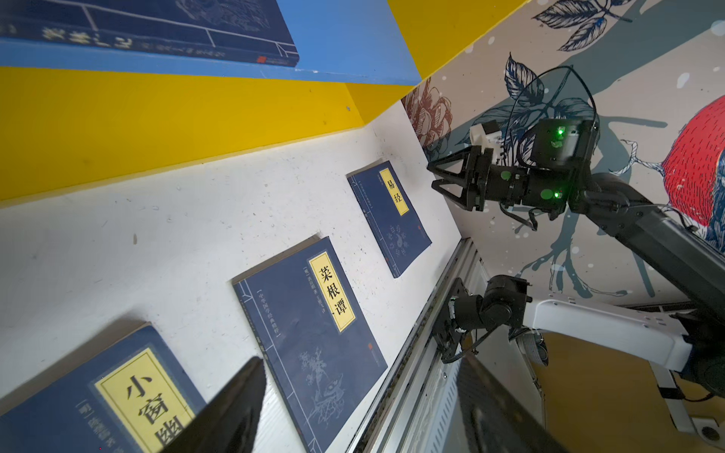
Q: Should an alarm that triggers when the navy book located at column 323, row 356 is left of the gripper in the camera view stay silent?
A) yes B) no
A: B
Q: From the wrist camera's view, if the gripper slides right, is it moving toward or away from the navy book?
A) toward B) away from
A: B
